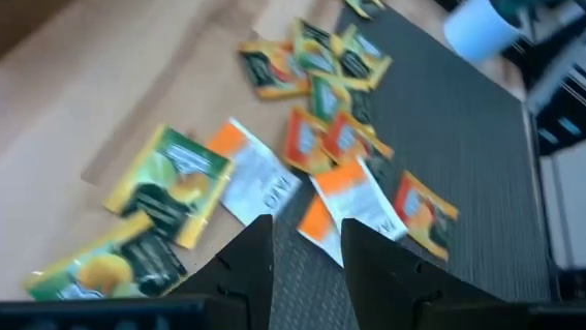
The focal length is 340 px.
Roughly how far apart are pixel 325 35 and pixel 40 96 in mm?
291

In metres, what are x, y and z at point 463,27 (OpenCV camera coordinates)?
(0.262, -0.212, 0.525)

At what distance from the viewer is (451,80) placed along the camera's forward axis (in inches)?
19.43

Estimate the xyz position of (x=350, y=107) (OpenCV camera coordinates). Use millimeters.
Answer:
(61, -62, 361)

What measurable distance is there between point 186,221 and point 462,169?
0.341 m

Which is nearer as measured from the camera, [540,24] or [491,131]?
[491,131]

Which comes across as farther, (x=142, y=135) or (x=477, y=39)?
(x=477, y=39)

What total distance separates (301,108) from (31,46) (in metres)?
0.220

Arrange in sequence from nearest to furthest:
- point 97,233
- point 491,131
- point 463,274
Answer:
point 97,233
point 463,274
point 491,131

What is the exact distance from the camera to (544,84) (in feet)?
1.930

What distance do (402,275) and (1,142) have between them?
251 millimetres

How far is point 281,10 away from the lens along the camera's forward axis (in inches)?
15.12

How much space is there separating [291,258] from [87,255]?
0.470ft

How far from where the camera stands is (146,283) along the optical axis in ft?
0.681

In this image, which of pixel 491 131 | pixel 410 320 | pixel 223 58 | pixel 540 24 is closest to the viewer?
pixel 410 320

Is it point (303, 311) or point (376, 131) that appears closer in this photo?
point (303, 311)

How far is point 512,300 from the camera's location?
14.25 inches

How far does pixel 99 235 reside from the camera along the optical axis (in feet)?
0.686

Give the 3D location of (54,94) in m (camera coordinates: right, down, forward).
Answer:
(-0.170, -0.050, 0.232)

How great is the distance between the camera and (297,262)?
265 millimetres

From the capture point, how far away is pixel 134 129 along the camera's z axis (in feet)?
0.816

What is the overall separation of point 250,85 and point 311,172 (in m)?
0.101

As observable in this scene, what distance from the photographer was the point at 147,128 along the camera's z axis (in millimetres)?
254
